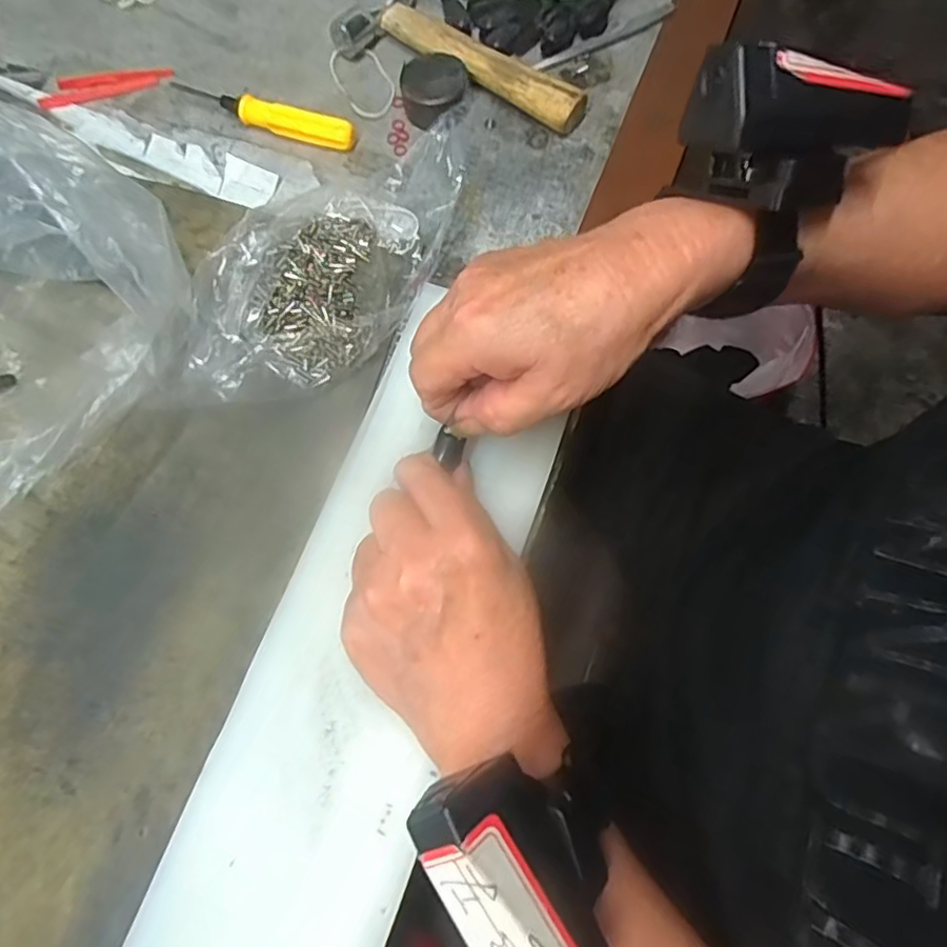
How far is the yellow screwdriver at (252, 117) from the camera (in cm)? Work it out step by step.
Edge pixels: (171, 86), (355, 132)
Actual size across the view ≈ 11.1 cm
Size in the image = sqrt((355 - 171)^2 + (132 - 86)^2) = 190 px
Focal length ≈ 630 px
Distance = focal length * actual size / size in the image = 630 * 11.1 / 190 = 36.8 cm
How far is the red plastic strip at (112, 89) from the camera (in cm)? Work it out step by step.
Edge pixels: (39, 99), (173, 76)
Actual size across the view ≈ 8.4 cm
Size in the image = sqrt((173 - 39)^2 + (99 - 76)^2) = 136 px
Distance = focal length * actual size / size in the image = 630 * 8.4 / 136 = 38.9 cm
